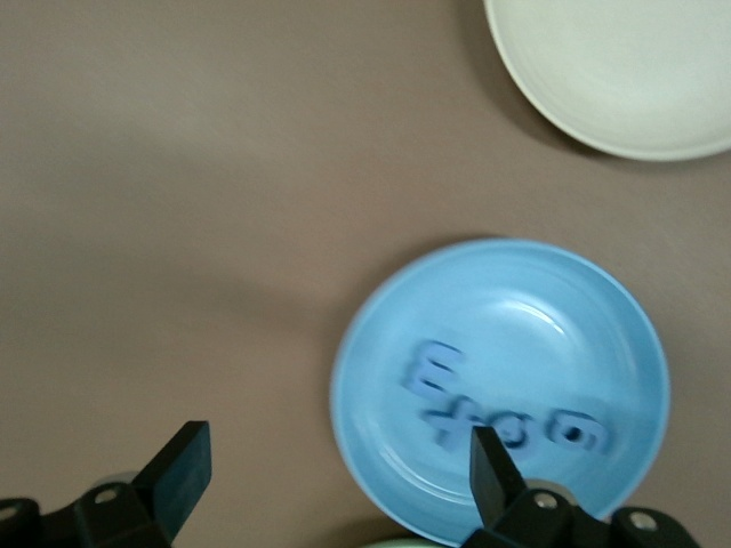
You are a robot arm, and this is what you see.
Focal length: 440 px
Prompt: Give the depth of the spot at pixel [592, 179] relative to the camera. (Unit: millimetres) Answer in JSON.
Response: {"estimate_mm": 266}

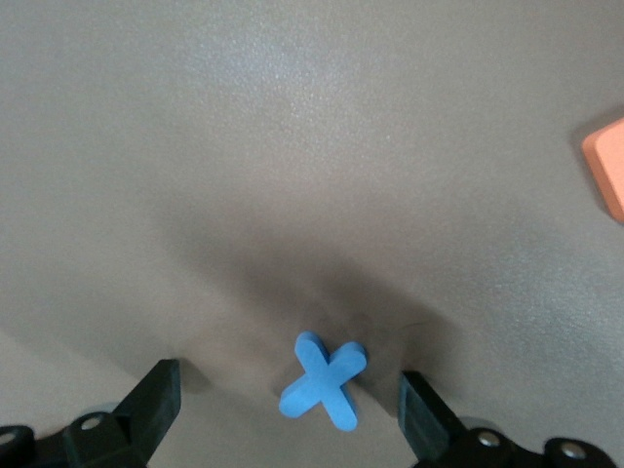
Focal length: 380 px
Prompt: Give the depth of the spot at pixel [141, 263] relative to the camera. (Unit: millimetres) Answer in JSON.
Response: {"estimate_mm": 142}

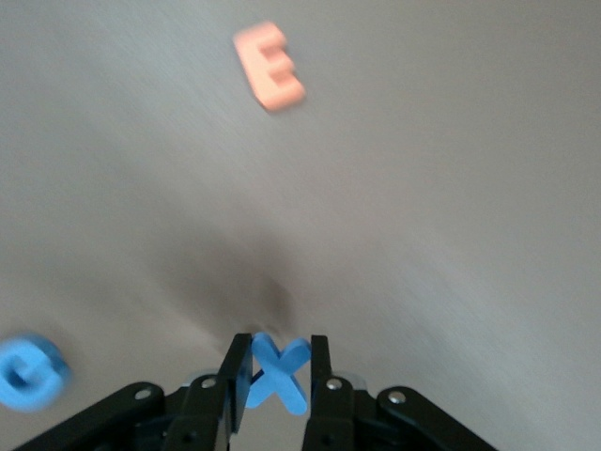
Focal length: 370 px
Prompt: Give the depth of the spot at pixel [458, 394] relative to the camera. (Unit: millimetres) Answer in JSON.
Response: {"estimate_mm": 193}

